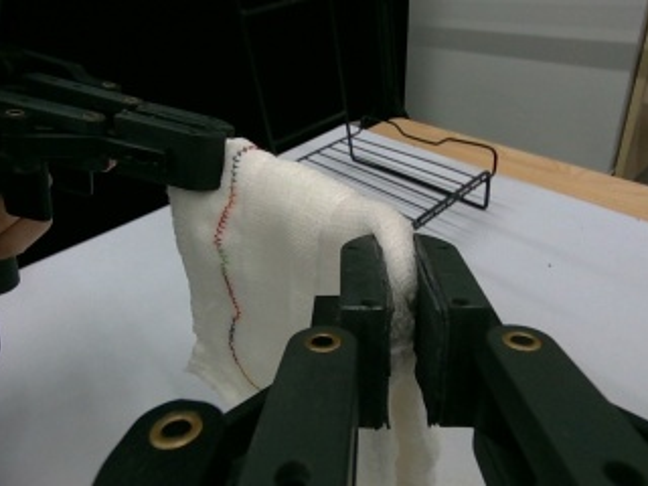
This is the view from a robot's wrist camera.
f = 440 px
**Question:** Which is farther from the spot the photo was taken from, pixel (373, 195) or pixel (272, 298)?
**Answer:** pixel (373, 195)

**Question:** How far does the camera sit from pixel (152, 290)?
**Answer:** about 16 in

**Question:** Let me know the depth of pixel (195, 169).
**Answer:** about 7 in

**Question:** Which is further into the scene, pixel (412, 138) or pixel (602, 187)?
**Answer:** pixel (412, 138)

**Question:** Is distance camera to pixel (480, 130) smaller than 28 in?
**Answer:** no

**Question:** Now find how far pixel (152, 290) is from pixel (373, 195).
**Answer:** about 9 in

